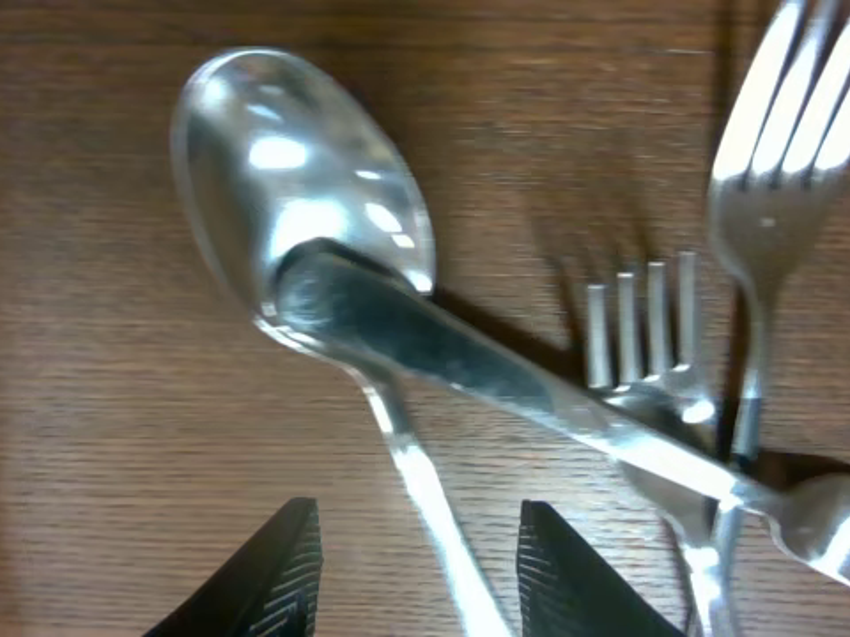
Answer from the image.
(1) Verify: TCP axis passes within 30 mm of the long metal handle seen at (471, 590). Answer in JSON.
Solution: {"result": false}
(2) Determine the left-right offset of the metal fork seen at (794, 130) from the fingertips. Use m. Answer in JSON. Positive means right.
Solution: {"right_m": 0.076}
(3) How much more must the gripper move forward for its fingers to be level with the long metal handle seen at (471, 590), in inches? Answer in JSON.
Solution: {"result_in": 1.3}
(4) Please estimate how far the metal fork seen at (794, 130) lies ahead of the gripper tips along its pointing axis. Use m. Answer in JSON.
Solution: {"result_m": 0.047}
